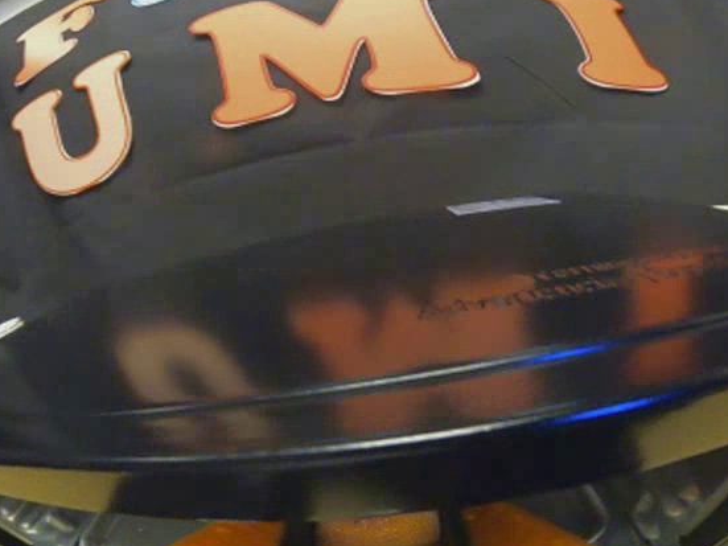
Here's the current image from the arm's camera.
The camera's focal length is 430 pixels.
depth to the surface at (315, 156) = 576mm.
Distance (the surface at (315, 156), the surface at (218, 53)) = 240mm.
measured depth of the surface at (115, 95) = 549mm.
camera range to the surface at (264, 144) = 573mm.
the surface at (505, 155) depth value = 529mm.
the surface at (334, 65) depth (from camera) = 526mm.
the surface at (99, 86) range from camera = 542mm.
